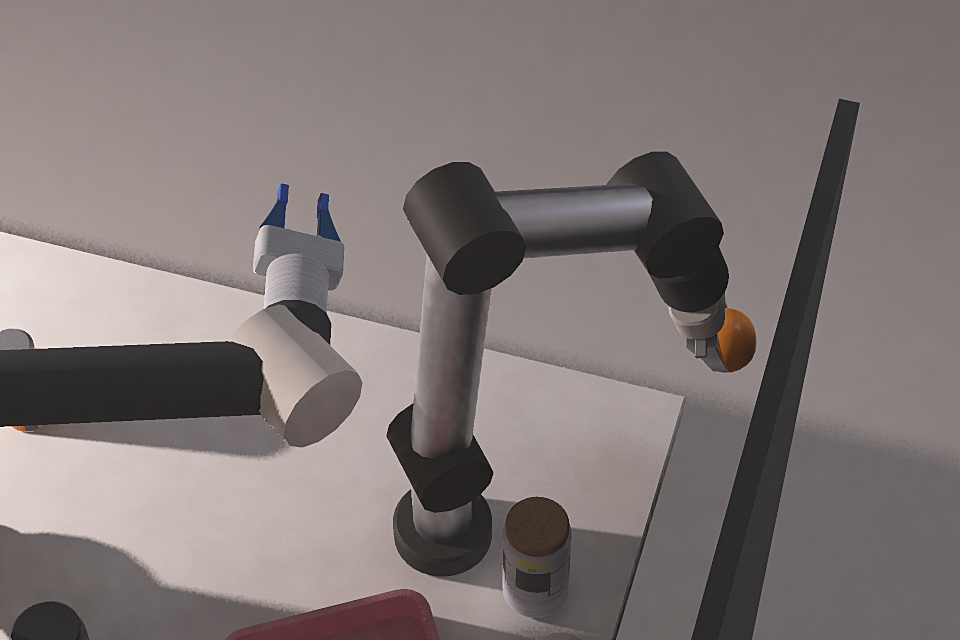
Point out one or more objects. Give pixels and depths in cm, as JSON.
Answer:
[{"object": "jar", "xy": [536, 557], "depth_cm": 212.5}]

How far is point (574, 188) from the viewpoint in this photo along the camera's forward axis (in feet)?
6.295

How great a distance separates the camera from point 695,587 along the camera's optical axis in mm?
3258

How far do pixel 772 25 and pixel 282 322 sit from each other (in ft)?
6.913

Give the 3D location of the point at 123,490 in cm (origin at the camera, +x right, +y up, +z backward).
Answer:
(-39.7, -19.0, -232.5)

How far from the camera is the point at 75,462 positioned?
7.702 feet

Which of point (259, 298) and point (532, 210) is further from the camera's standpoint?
point (259, 298)

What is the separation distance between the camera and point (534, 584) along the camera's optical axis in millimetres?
2161

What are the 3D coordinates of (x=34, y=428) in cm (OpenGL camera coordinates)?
(-50.4, -12.3, -236.5)

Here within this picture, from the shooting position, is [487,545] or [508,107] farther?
[508,107]

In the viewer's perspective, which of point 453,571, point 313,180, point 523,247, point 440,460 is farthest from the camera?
point 313,180

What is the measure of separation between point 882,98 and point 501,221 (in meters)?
2.178

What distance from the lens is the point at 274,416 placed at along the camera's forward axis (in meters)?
2.075

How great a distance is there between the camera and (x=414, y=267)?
11.950ft

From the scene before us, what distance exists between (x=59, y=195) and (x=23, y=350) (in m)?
1.736

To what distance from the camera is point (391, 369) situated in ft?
7.941

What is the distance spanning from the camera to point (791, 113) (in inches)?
151.62

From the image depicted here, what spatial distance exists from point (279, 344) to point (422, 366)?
0.161 m
